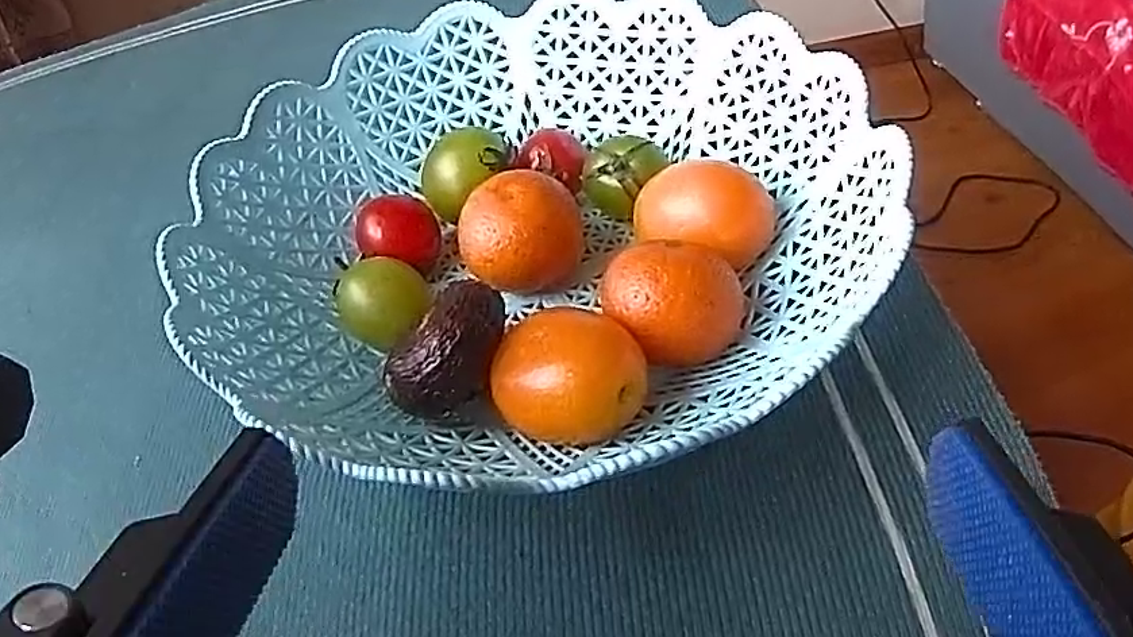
If this photo were rotated 90 degrees counterclockwise, would the orange seen at [569, 371] be above or below the small red tomato seen at [397, 226]? -> above
Suppose the small red tomato seen at [397, 226] is dragged straight away from the orange seen at [569, 371]. Which way does it move in the camera's view, left or right? -> left
